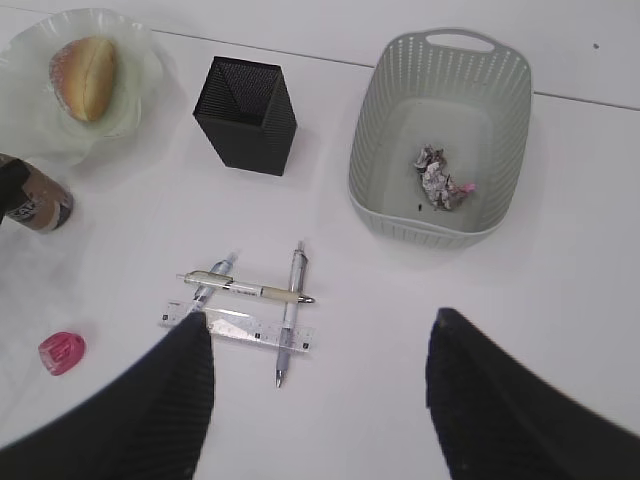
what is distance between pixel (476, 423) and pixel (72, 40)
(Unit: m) 0.690 m
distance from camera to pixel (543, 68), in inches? 22.9 in
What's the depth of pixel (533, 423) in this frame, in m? 0.072 m
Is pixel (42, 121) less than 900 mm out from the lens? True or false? true
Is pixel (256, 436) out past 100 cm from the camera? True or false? false
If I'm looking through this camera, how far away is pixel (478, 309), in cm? 49.2 cm
